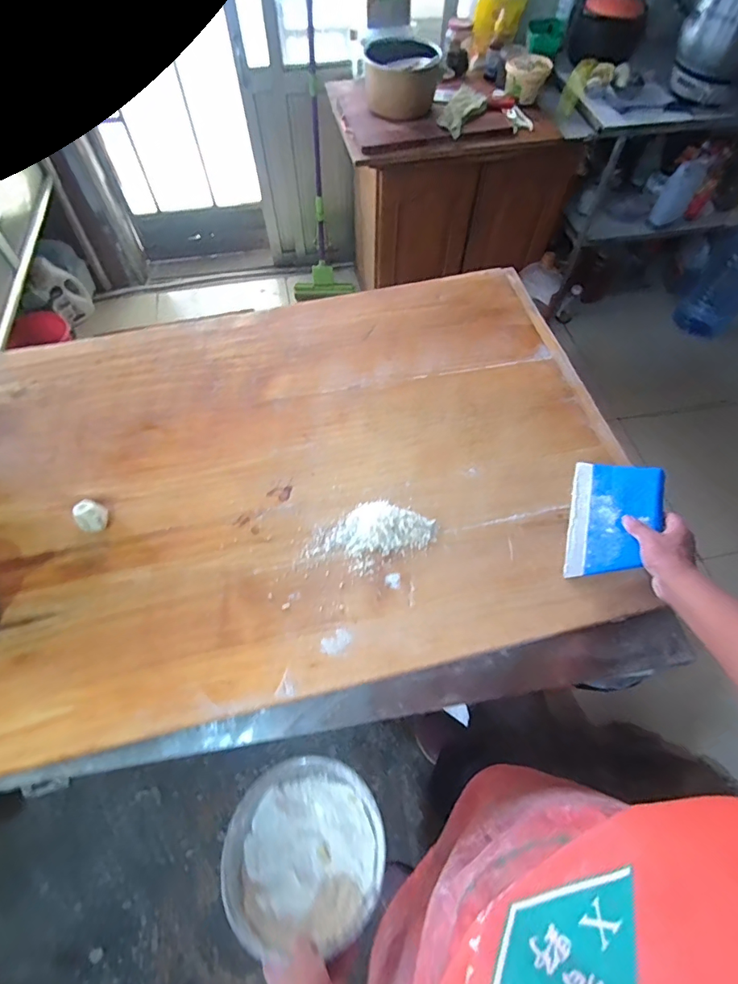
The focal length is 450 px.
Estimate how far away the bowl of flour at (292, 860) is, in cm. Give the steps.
Opposite edges: (322, 756), (322, 959)
Physical size ≈ 26.8 cm
Size in pixels = 959 − 756 = 203 px
Depth = focal length × physical size ÷ size in pixels = 450 × 26.8 ÷ 203 = 59.4 cm
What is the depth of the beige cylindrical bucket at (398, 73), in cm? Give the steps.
Opposite edges: (402, 35), (402, 122)
Physical size ≈ 26.0 cm
Size in pixels = 122 − 35 = 87 px
Depth = focal length × physical size ÷ size in pixels = 450 × 26.0 ÷ 87 = 134.5 cm
